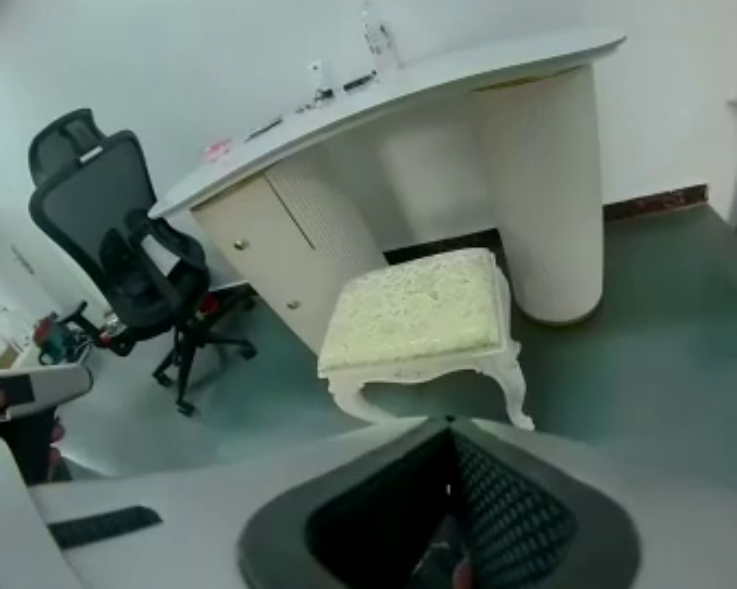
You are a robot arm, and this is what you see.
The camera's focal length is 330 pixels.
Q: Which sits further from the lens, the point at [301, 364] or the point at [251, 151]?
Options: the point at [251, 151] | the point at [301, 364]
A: the point at [301, 364]
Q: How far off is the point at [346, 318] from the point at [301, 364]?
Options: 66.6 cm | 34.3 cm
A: 66.6 cm
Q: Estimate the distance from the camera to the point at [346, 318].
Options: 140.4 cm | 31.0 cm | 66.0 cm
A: 66.0 cm
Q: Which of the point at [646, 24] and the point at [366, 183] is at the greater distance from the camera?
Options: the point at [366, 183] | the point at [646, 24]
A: the point at [366, 183]
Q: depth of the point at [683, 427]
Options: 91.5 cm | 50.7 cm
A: 50.7 cm
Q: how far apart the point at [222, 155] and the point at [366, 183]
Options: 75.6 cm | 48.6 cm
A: 48.6 cm
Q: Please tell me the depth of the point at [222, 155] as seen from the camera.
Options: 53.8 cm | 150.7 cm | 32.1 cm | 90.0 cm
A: 90.0 cm
